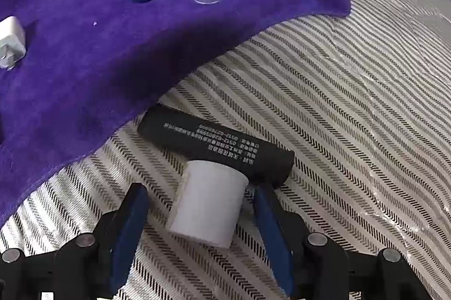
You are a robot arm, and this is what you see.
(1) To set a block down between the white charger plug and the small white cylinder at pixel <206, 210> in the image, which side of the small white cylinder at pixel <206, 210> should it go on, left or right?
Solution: Left.
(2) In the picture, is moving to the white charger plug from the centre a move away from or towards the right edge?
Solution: Away from.
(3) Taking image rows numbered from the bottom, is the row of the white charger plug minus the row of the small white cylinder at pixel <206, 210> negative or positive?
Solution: Positive.
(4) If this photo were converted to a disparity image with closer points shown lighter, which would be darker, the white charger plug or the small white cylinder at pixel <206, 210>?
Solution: The white charger plug.
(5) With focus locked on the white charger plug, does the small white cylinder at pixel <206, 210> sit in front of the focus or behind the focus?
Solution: In front of the focus.
